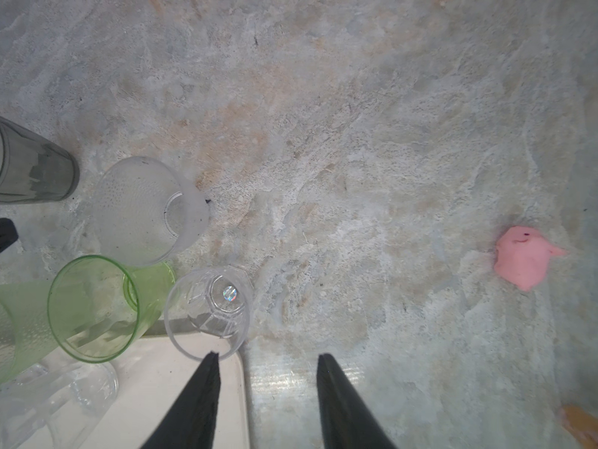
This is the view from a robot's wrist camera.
> how much behind the point at [98, 348] is the point at [43, 107]
(in centimeters)
6.4 centimetres, approximately.
> I want to know how far the point at [330, 183] is from the camera. (in centimeters)
Around 25.0 centimetres.
> How far is the point at [15, 341] from me, looking through this camera (centimeters)?
Approximately 16.5 centimetres.
> Distance from the point at [330, 183] to the point at [563, 361] (centimeters)?
It comes to 25.1 centimetres.
> Between the point at [43, 107] and the point at [15, 341], what's the distance (centimeters)?
Around 22.9 centimetres.
> Checking: how far is the point at [85, 382] from my camera right now (centimeters)?
I'd say 23.9 centimetres.
> Which is nearer to us in this shot, the point at [563, 361] or the point at [215, 410]?
Closer: the point at [215, 410]
